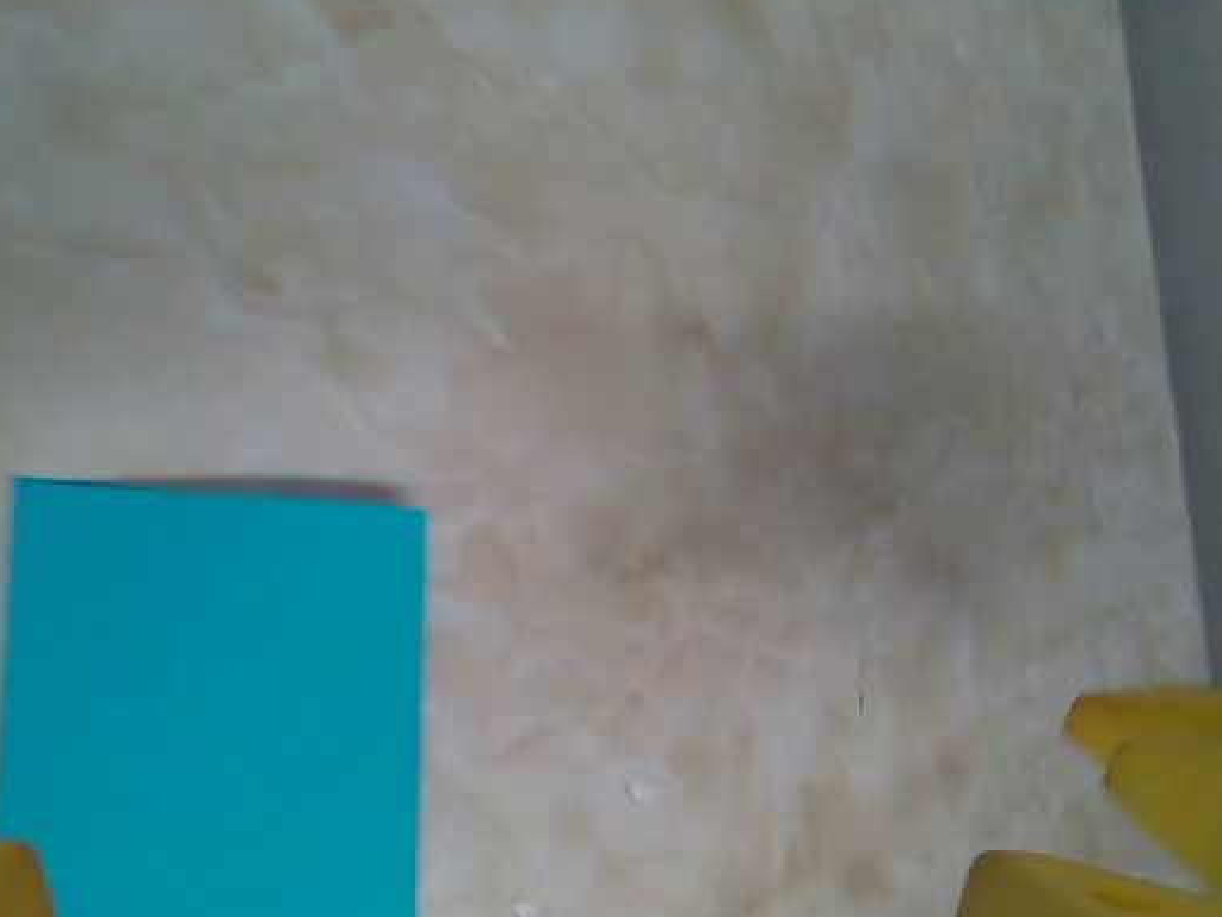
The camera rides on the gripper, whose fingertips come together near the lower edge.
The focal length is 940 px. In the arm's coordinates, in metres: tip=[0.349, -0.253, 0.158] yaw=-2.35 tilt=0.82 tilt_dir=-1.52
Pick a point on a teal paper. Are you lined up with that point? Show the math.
Teal paper: at (211, 753)
Going straight down, the gripper lands at: (129, 765)
Offset right in the image ≈ 0.018 m
Offset up in the image ≈ 0.001 m
Image right, in the arm's axes = (cos(yaw), sin(yaw)) = (cos(-2.35), sin(-2.35)) = (-0.703, -0.711)
Image up, in the arm's axes = (-sin(yaw), cos(yaw)) = (0.711, -0.703)
Move = offset right * image right + offset up * image up = 0.018 * (-0.703, -0.711) + 0.001 * (0.711, -0.703) = (-0.012, -0.014) m
Target = tip + move = (0.349, -0.253) + (-0.012, -0.014) = (0.337, -0.267) m
Distance to move = sqrt((-0.012)^2 + (-0.014)^2) = 0.018 m
Lined up (within 0.02 m)? 0.018 < 0.02, so yes
